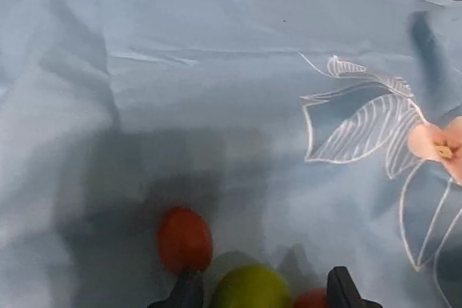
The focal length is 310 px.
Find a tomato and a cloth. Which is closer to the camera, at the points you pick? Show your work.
Tomato: at (184, 235), depth: about 12.1 cm
Cloth: at (104, 66), depth: about 16.6 cm
Comparison: 12.1 < 16.6
Closer to the camera: tomato
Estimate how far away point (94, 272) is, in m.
0.118
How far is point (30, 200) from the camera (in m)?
0.100
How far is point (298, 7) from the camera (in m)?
0.283
